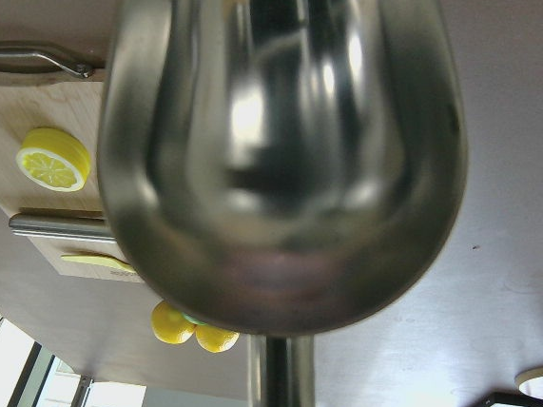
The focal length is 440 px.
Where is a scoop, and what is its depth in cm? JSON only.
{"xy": [281, 153], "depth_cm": 10.3}
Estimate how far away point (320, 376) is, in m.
0.855
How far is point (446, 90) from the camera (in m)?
0.159
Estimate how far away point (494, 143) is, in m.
0.331
